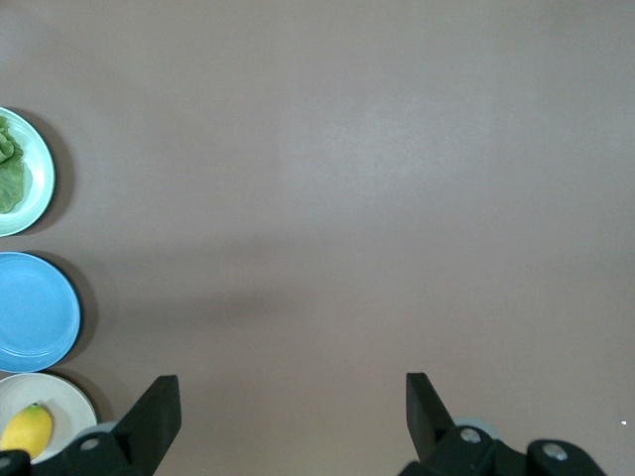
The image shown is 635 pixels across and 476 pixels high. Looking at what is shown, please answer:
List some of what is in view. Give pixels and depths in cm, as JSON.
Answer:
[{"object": "lemon", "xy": [26, 428], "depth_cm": 59.5}]

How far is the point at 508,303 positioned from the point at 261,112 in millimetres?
511

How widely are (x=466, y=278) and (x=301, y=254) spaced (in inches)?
10.89

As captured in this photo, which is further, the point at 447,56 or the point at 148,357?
the point at 148,357

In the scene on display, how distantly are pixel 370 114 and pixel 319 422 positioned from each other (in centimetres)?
52.5

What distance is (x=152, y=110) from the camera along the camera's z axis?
1.946 feet

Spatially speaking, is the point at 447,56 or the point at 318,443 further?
the point at 318,443

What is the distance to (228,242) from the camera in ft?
2.04

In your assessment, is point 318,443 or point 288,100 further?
point 318,443

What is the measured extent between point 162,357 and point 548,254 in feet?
2.19

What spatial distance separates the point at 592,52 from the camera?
1.929 ft

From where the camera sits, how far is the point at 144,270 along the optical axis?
24.66 inches

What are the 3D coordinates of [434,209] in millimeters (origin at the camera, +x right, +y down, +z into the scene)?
(184, -48, 618)

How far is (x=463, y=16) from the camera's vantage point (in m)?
0.58

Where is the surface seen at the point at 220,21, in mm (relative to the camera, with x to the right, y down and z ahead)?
(-150, -331, 577)

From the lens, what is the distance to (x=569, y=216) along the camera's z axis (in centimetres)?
62.2

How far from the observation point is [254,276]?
62.9 cm

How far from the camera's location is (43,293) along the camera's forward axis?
61.3 centimetres
